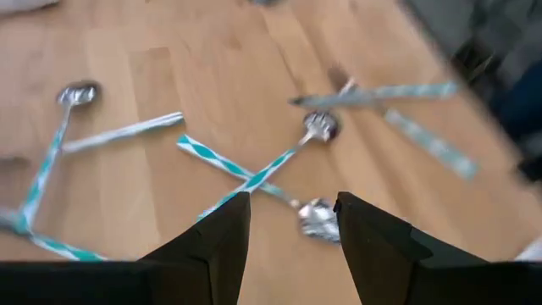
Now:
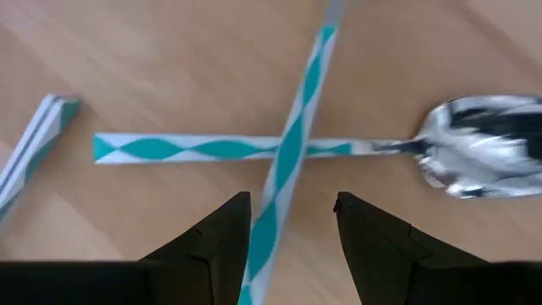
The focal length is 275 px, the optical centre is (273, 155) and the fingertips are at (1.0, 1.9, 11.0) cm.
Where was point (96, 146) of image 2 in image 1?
[182, 137]
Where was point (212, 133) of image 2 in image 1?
[228, 158]
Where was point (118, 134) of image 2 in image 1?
[192, 139]
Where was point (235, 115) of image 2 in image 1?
[240, 157]
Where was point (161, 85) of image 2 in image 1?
[220, 133]
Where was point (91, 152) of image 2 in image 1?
[177, 138]
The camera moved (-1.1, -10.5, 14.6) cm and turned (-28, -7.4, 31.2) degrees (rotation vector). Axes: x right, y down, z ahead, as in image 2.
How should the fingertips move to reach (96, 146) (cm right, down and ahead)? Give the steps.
Match in image 1: (182, 137)
Lens distortion: small
Without the rotation = (182, 137) rotated by (28, 7.4, -31.2) degrees = (177, 45)
Disparity in y = 45 - 146 = -101 px
Pixels from centre = 45 - 155 = -110 px
Depth = (focal length · move down - pixels from centre · move ahead) / disparity = (275 · (-10.5) - (-110) · 14.6) / (-101) = (-2887.5 - (-1606)) / (-101) = -1281.5 / (-101) = 12.7 cm
Right of the camera = (x - centre x) · depth / focal length = (96 - 273) · 12.7 / 275 = -8.2 cm
Down from the camera = (y - centre y) · depth / focal length = (146 - 155) · 12.7 / 275 = -0.4 cm
From the fingertips = (right, down, depth) - fingertips = (-8.2, -0.4, 12.7) - (1.0, 1.9, 11.0) = (-9.2, -2.3, 1.7) cm
Between the fingers? no
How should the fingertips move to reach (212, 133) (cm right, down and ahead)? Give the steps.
Match in image 1: (228, 158)
Lens distortion: small
Without the rotation = (228, 158) rotated by (28, 7.4, -31.2) degrees = (230, 37)
Disparity in y = 37 - 133 = -96 px
Pixels from centre = 37 - 155 = -118 px
Depth = (focal length · move down - pixels from centre · move ahead) / disparity = (275 · (-10.5) - (-118) · 14.6) / (-96) = (-2887.5 - (-1722.8)) / (-96) = -1164.7 / (-96) = 12.1 cm
Right of the camera = (x - centre x) · depth / focal length = (212 - 273) · 12.1 / 275 = -2.7 cm
Down from the camera = (y - centre y) · depth / focal length = (133 - 155) · 12.1 / 275 = -1.0 cm
From the fingertips = (right, down, depth) - fingertips = (-2.7, -1.0, 12.1) - (1.0, 1.9, 11.0) = (-3.7, -2.9, 1.1) cm
Between the fingers? no
